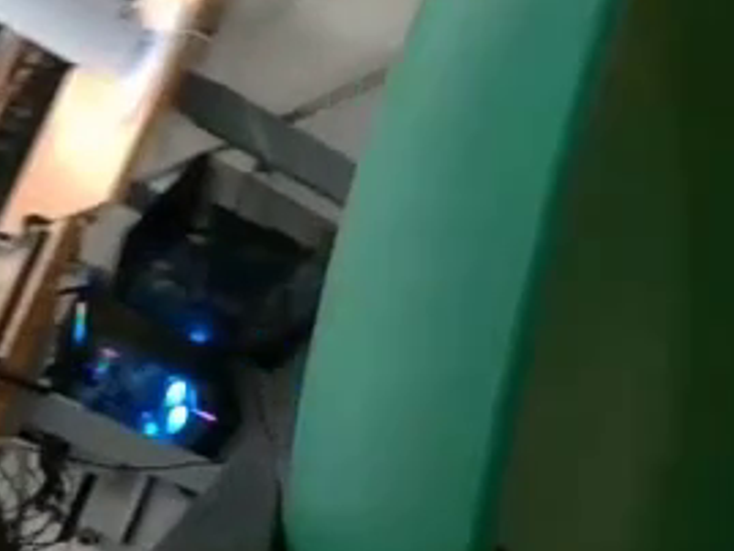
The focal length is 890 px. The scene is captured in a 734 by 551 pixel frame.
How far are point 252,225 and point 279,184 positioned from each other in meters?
0.177

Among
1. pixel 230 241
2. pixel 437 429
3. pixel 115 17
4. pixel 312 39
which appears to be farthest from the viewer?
pixel 312 39

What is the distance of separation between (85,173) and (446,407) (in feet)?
6.203

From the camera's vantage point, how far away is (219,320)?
2.465 meters

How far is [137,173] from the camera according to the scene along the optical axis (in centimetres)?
164.1

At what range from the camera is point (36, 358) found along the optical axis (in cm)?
175.6

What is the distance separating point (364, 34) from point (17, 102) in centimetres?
176.2

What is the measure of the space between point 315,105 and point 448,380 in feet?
9.643

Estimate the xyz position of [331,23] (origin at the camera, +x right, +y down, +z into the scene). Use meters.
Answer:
(-0.138, -0.881, 3.176)

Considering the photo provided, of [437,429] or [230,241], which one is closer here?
[437,429]

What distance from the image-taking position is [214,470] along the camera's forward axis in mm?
2056

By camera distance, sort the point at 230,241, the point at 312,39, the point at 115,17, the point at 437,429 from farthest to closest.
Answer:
the point at 312,39
the point at 230,241
the point at 115,17
the point at 437,429

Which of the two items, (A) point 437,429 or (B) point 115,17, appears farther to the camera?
(B) point 115,17

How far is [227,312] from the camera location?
7.994ft

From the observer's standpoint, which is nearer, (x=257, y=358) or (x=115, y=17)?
(x=115, y=17)

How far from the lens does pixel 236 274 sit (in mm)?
2314

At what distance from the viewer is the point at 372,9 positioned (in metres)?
2.957

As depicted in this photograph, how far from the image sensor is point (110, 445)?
6.288ft

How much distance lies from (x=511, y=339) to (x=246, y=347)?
99.06 inches

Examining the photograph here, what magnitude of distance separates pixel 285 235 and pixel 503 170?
2.222 metres

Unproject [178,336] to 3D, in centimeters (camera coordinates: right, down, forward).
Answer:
(-55.7, 18.0, 254.9)

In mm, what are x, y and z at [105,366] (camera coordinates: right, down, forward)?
(-744, 258, 2422)

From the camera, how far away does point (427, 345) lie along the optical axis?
6.8cm
